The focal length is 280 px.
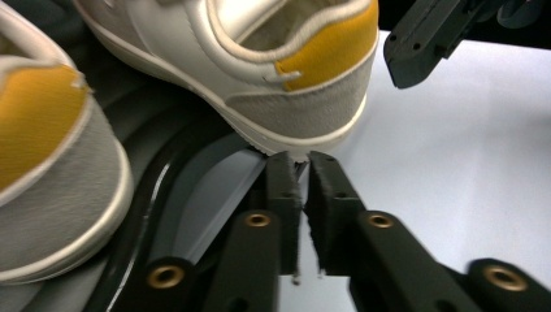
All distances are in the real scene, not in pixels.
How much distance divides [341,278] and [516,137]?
0.219m

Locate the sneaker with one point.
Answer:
(293, 72)

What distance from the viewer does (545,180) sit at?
0.229 m

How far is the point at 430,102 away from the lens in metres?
0.305

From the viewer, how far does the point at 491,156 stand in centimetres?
24.9

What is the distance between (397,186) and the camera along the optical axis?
0.237 m

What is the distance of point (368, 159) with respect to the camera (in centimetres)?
25.9

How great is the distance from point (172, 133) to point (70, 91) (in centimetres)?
6.2

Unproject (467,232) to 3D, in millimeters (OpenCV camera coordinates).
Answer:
(142, 57, 206)

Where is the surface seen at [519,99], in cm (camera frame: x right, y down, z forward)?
(25.8, -5.9, 29.4)

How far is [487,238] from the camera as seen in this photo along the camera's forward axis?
0.661 ft

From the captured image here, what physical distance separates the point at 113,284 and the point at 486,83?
389 mm

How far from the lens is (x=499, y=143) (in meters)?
0.258

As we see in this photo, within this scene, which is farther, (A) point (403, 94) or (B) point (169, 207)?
(A) point (403, 94)

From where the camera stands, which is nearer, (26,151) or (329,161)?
(26,151)

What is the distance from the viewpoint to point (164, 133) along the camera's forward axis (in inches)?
5.27

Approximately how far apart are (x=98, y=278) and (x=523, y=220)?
0.271 metres

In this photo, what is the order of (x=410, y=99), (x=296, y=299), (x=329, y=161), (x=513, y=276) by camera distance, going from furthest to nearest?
(x=410, y=99) → (x=296, y=299) → (x=329, y=161) → (x=513, y=276)
